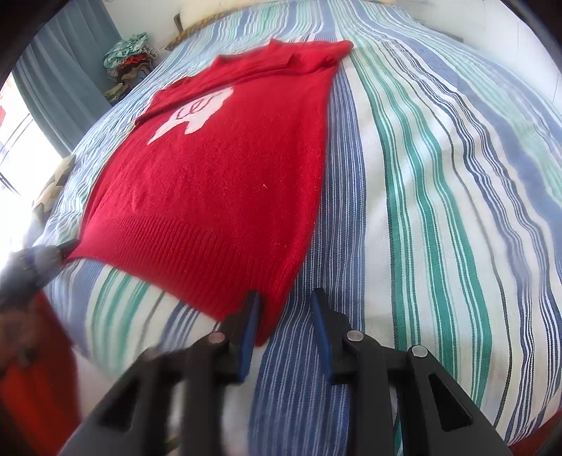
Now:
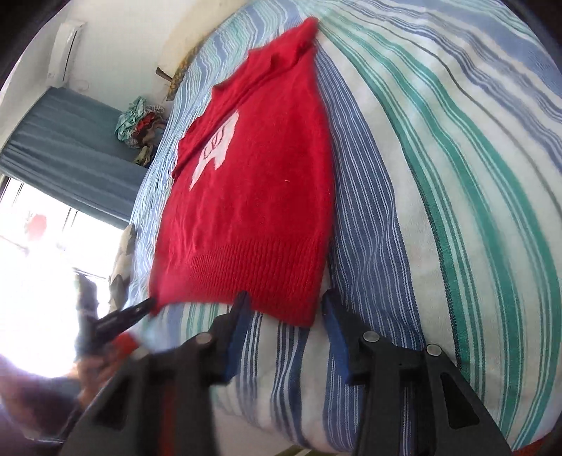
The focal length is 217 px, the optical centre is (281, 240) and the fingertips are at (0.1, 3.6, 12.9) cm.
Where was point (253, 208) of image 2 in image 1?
[218, 196]
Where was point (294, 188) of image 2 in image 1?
[271, 198]
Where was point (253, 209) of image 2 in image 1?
[218, 197]
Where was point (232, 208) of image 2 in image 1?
[192, 184]
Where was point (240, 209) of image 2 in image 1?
[201, 190]
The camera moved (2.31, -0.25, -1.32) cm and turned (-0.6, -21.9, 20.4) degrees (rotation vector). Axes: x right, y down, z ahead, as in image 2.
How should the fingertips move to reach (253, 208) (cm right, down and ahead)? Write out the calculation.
Same point in image 1: (218, 196)
Lens distortion: too large to triangulate
Depth ≈ 16.4 cm
Right of the camera = (x − centre x) × depth / focal length = (253 − 281) × 16.4 / 217 = -2.1 cm
Down from the camera = (y − centre y) × depth / focal length = (208 − 240) × 16.4 / 217 = -2.4 cm
Offset = (right, down, depth) − fingertips = (-2.1, -2.4, 16.4) − (0.1, 3.6, 12.9) = (-2.2, -6.0, 3.5) cm
Between the fingers? no
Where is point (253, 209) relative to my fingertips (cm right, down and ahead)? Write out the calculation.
Same point in image 1: (218, 197)
Lens distortion: too large to triangulate
Depth ≈ 16.4 cm
Right of the camera = (x − centre x) × depth / focal length = (253 − 281) × 16.4 / 217 = -2.1 cm
Down from the camera = (y − centre y) × depth / focal length = (209 − 240) × 16.4 / 217 = -2.3 cm
Offset = (right, down, depth) − fingertips = (-2.1, -2.3, 16.4) − (0.1, 3.6, 12.9) = (-2.2, -5.9, 3.5) cm
Between the fingers? no
